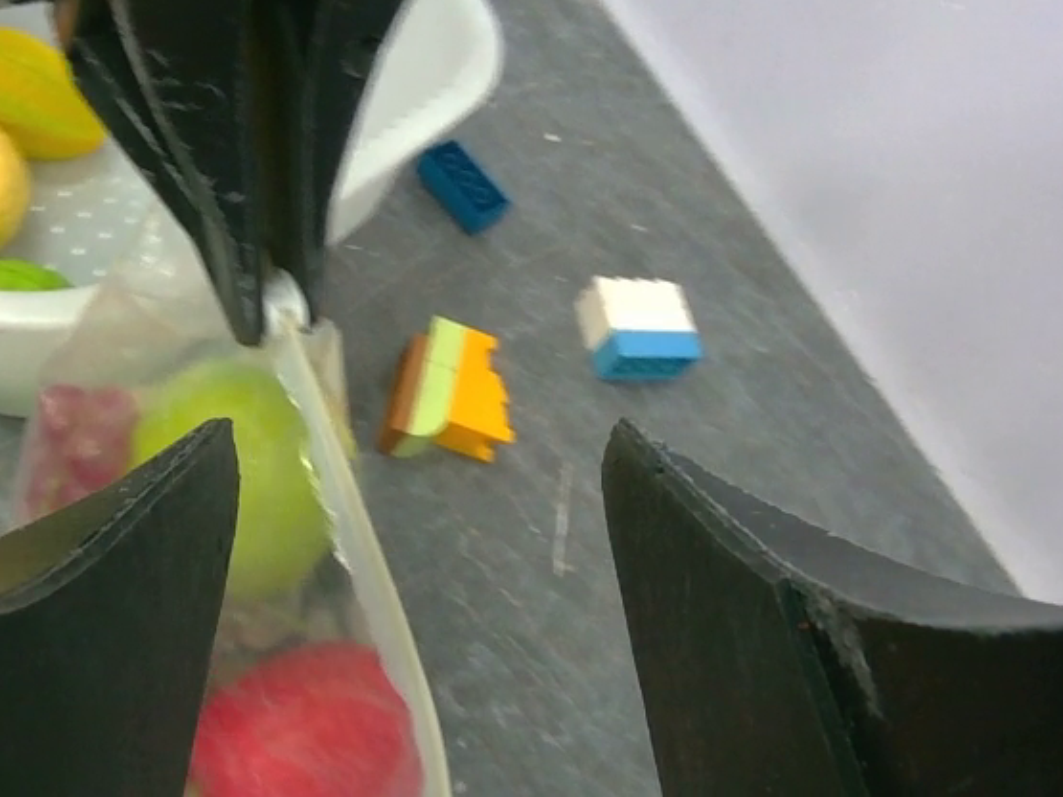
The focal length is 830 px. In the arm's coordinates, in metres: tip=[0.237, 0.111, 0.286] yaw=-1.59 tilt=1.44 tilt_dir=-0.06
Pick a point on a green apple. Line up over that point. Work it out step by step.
Green apple: pixel (221, 389)
Spot straight below the gripper: (348, 520)
Offset right in the picture ≈ -0.030 m
Offset up in the picture ≈ 0.052 m
Picture right, in the arm's axes = (cos(yaw), sin(yaw)) = (cos(-1.59), sin(-1.59)) = (-0.019, -1.000)
Picture up, in the arm's axes = (-sin(yaw), cos(yaw)) = (1.000, -0.019)
Move = offset right × picture right + offset up × picture up = -0.030 × (-0.019, -1.000) + 0.052 × (1.000, -0.019) = (0.053, 0.029) m
Target = tip + move = (0.237, 0.111) + (0.053, 0.029) = (0.290, 0.140) m
Length of the move = √(0.053² + 0.029²) = 0.060 m
Lined up already (within 0.02 m)? 0.060 ≥ 0.02, so no
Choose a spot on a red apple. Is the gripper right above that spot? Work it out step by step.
Red apple: pixel (305, 734)
Spot straight below the gripper: (348, 520)
Offset right in the picture ≈ 0.015 m (measured in the arm's xy plane; from this camera angle, the point appears left of the landing spot)
Offset up in the picture ≈ -0.035 m
Picture right, in the arm's axes = (cos(yaw), sin(yaw)) = (cos(-1.59), sin(-1.59)) = (-0.019, -1.000)
Picture up, in the arm's axes = (-sin(yaw), cos(yaw)) = (1.000, -0.019)
Move = offset right × picture right + offset up × picture up = 0.015 × (-0.019, -1.000) + (-0.035) × (1.000, -0.019) = (-0.035, -0.014) m
Target = tip + move = (0.237, 0.111) + (-0.035, -0.014) = (0.202, 0.097) m
Length of the move = √((-0.035)² + (-0.014)²) = 0.038 m
Lined up (within 0.02 m)? 0.038 ≥ 0.02, so no
